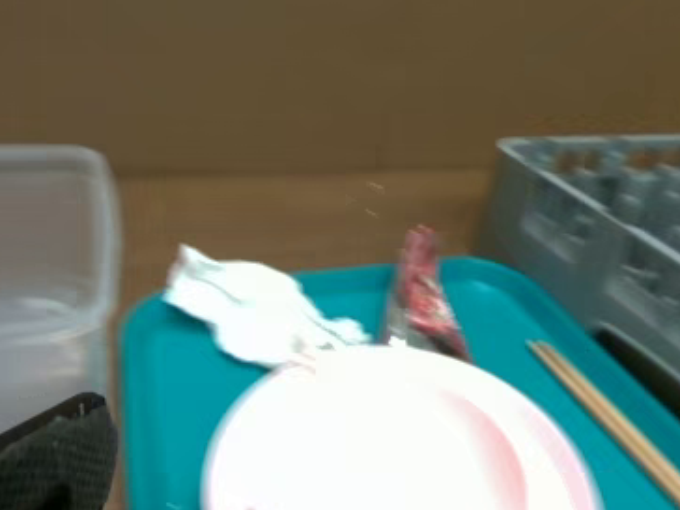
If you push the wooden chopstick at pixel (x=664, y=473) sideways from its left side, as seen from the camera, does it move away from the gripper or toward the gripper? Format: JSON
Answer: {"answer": "away from the gripper"}
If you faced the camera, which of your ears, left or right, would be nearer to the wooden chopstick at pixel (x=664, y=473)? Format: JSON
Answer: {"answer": "left"}
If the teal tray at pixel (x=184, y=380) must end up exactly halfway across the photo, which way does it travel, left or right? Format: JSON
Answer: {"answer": "right"}
